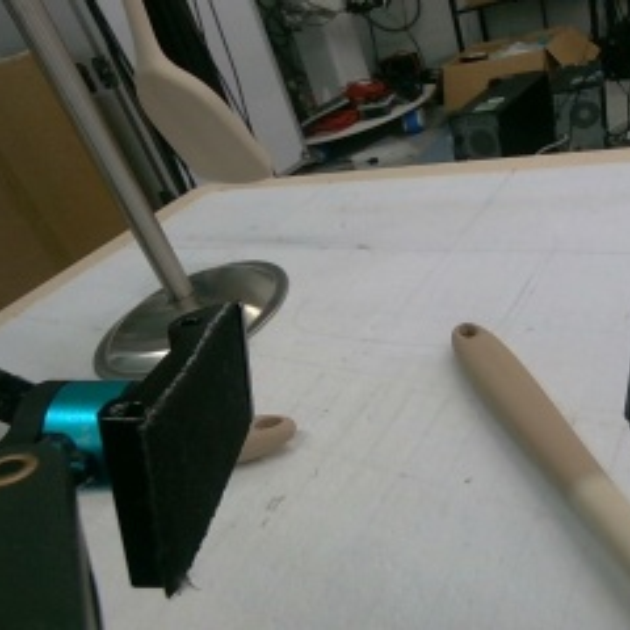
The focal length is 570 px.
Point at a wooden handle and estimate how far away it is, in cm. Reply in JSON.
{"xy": [505, 387], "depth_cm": 23.8}
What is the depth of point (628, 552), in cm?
16.7
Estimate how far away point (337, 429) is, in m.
0.272
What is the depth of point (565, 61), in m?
2.467
